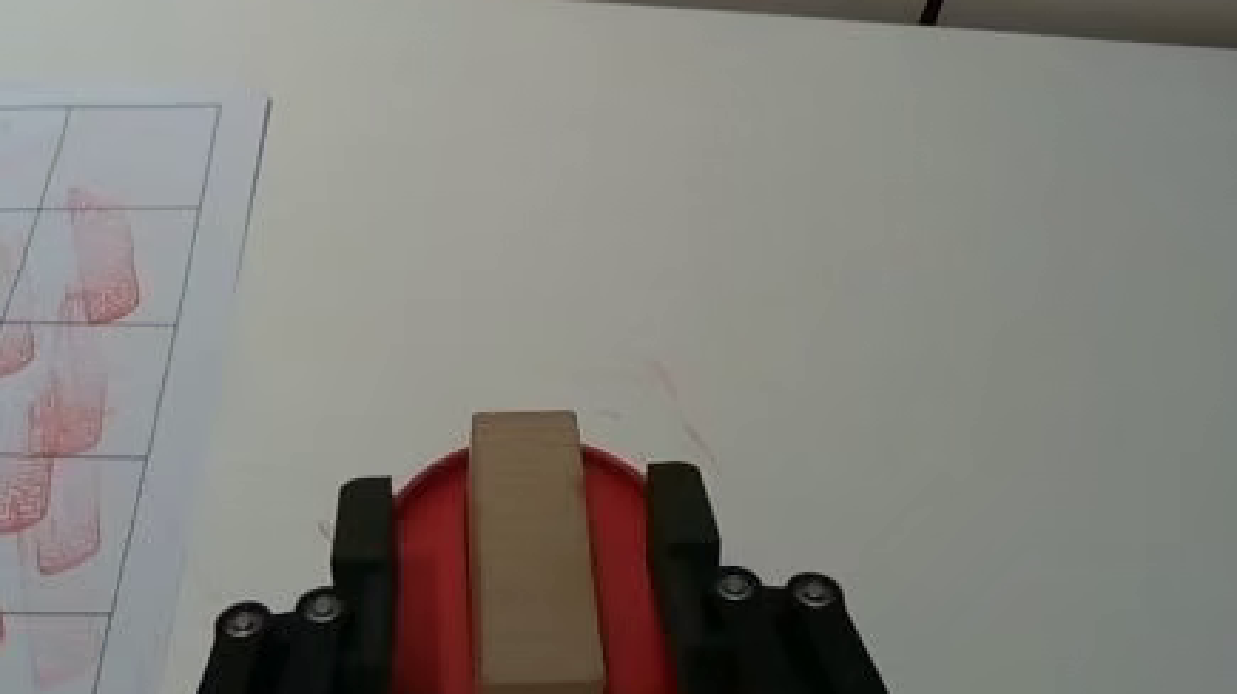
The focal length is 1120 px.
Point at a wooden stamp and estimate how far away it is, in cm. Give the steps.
Position in the image: (536, 601)
Endpoints: (474, 577), (593, 571)
Span in the image = √((593 - 474)² + (577 - 571)²) = 119 px
True span ≈ 1.7 cm
Depth = focal length × true span / span in the image = 1120 × 1.7 / 119 = 16.0 cm
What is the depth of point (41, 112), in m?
0.286
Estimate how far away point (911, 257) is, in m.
0.257
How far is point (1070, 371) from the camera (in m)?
0.241
